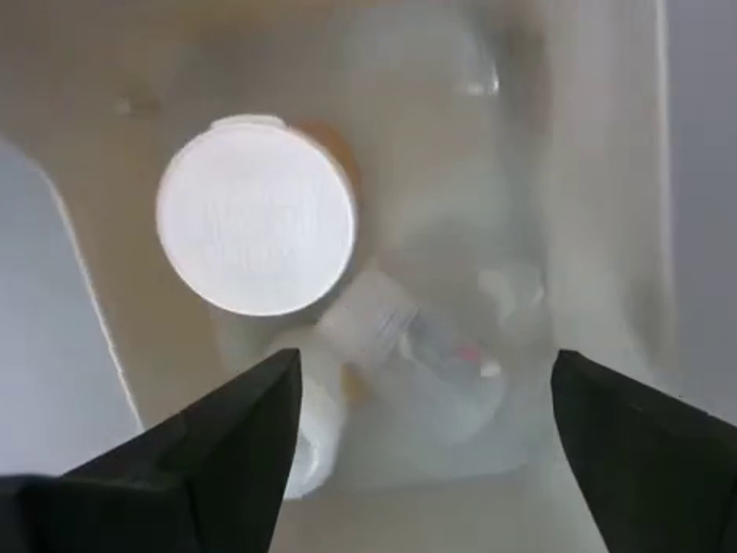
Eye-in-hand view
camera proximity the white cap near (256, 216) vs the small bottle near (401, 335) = white cap
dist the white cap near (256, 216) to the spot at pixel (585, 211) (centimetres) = 12.0
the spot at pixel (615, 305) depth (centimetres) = 18.9
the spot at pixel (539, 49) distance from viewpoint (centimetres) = 16.8
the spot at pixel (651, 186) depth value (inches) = 6.9
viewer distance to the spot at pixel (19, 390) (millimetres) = 222
